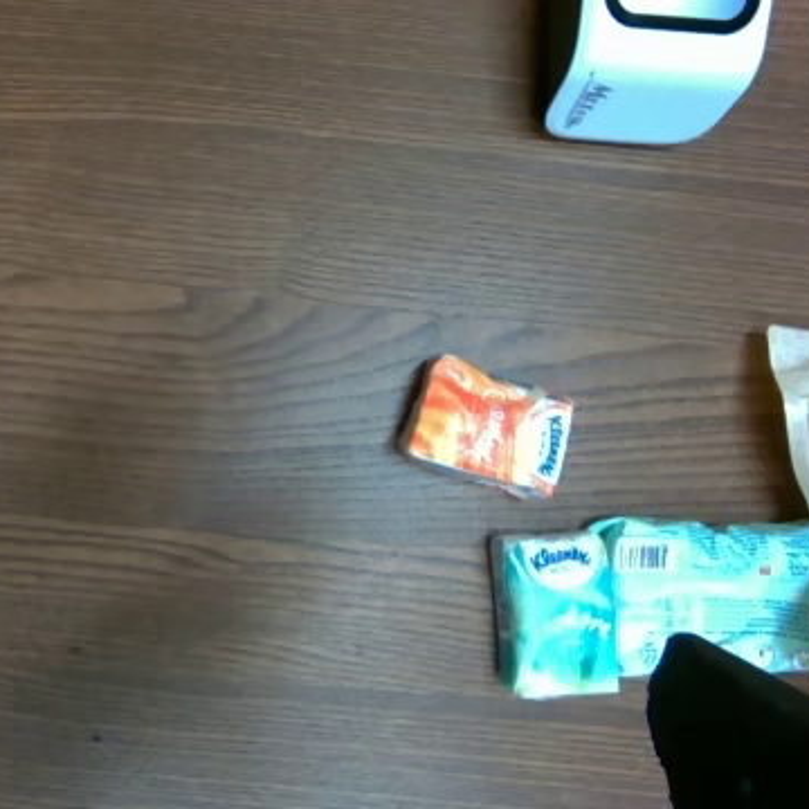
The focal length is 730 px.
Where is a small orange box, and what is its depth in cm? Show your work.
Location: (488, 430)
Endpoints: (417, 402), (563, 456)
Apparent size = sqrt((563 - 417)**2 + (456 - 402)**2) = 156 px
True size ~ 7.4 cm
Distance = focal length * true size / apparent size = 730 * 7.4 / 156 = 34.6 cm
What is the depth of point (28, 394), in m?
0.366
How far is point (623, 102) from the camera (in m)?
0.356
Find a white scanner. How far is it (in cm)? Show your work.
Location: (657, 70)
Endpoints: (553, 73), (756, 73)
Apparent size = 756 - 553 = 203 px
True size ~ 9.2 cm
Distance = focal length * true size / apparent size = 730 * 9.2 / 203 = 33.1 cm
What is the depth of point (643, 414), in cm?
38.4
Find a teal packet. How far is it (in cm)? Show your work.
Location: (549, 569)
Endpoints: (549, 536), (561, 695)
Apparent size = sqrt((561 - 549)**2 + (695 - 536)**2) = 159 px
True size ~ 7.5 cm
Distance = focal length * true size / apparent size = 730 * 7.5 / 159 = 34.4 cm
